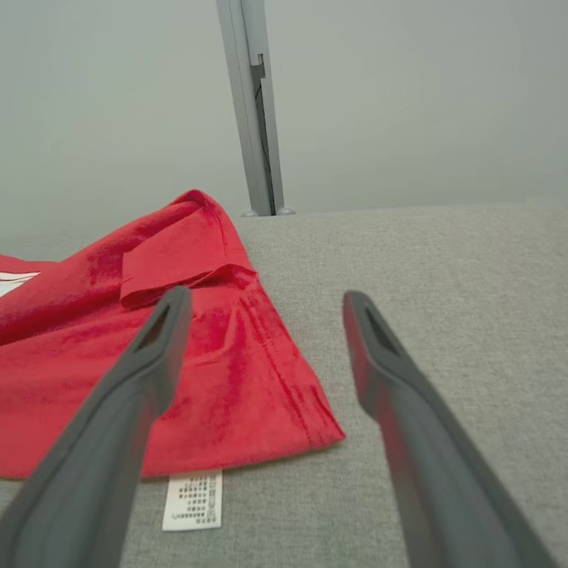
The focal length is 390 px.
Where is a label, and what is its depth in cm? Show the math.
Position in the image: (195, 487)
Edge pixels: (166, 500), (221, 500)
Apparent size = 221 - 166 = 55 px
True size: about 2.4 cm
Distance = focal length * true size / apparent size = 390 * 2.4 / 55 = 17.0 cm
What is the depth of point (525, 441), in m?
0.173
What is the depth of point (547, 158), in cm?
60.5
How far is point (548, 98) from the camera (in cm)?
55.8
